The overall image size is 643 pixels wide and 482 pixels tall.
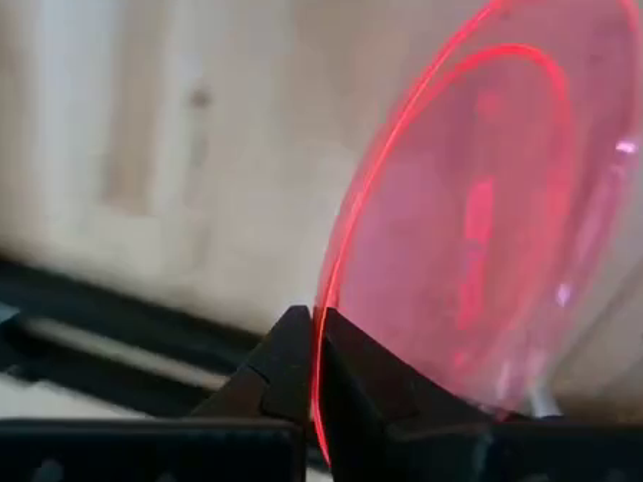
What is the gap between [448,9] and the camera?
0.164 metres

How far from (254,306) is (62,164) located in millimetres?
116

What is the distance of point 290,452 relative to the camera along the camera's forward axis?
0.034 meters

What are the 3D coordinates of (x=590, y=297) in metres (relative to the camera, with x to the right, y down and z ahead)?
(0.118, 0.025, 0.218)

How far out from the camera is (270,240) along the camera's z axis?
218 millimetres

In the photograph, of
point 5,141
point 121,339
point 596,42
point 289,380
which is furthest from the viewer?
point 121,339

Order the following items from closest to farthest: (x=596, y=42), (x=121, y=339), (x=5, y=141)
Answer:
(x=596, y=42), (x=5, y=141), (x=121, y=339)

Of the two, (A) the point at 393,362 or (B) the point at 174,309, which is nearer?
(A) the point at 393,362

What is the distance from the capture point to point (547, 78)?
172 millimetres

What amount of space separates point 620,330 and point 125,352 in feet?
0.834

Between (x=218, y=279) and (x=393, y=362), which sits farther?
(x=218, y=279)

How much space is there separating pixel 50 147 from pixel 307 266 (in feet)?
0.433

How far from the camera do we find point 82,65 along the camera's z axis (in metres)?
0.183

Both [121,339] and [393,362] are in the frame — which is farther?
[121,339]

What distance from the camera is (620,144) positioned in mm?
182

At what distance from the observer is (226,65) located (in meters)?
0.179

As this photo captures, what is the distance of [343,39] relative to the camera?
0.171 m

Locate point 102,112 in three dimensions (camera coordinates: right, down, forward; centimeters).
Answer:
(-9.5, -5.6, 19.3)

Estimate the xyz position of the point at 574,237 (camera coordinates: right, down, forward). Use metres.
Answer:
(0.104, -0.001, 0.203)

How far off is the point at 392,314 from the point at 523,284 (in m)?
0.059

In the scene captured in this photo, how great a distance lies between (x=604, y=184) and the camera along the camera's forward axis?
191 millimetres

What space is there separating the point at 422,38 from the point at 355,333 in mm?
123

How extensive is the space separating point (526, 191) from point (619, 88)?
0.045m
